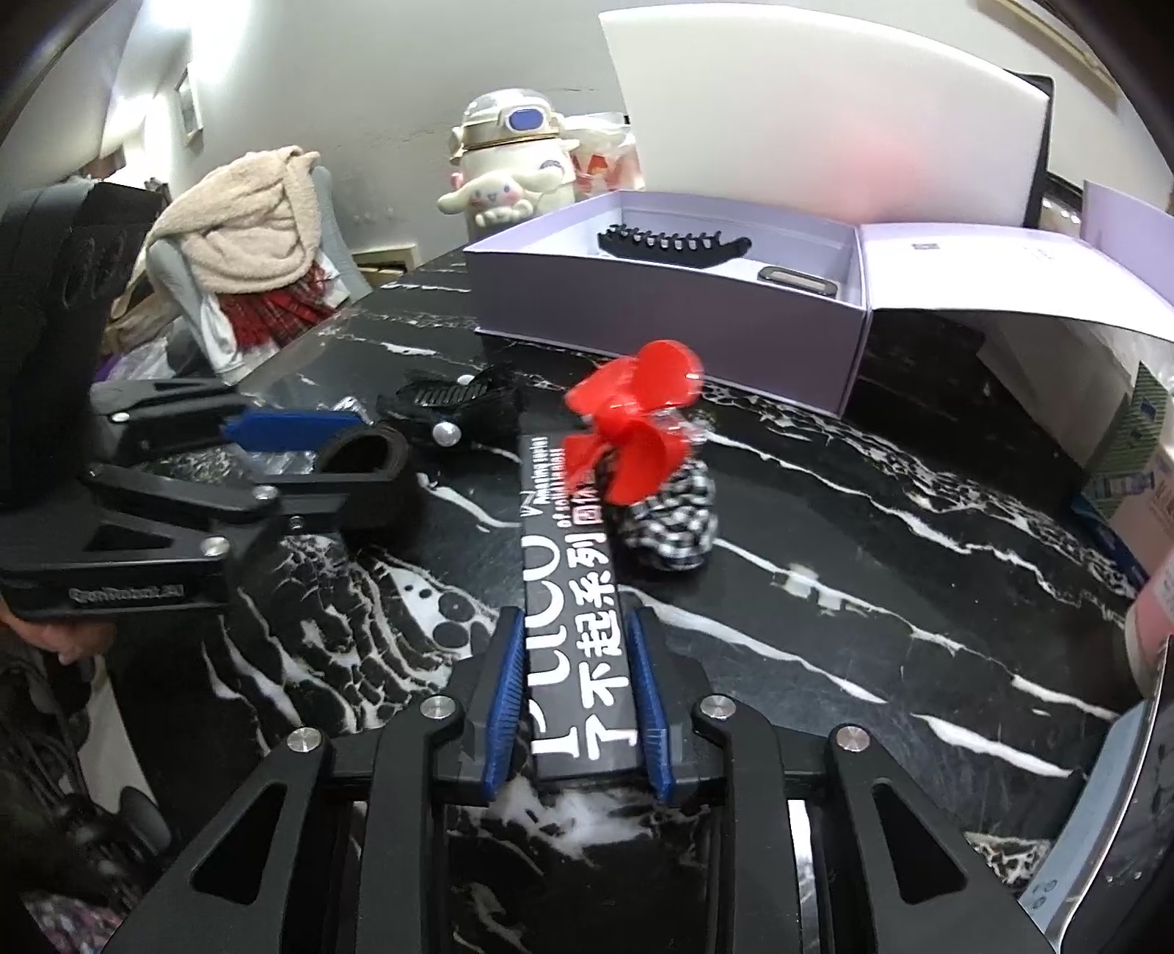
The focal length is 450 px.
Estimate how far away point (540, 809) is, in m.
0.10
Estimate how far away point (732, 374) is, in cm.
20.6
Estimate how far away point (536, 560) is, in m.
0.12
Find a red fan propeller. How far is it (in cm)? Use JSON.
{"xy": [621, 398], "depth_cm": 12.2}
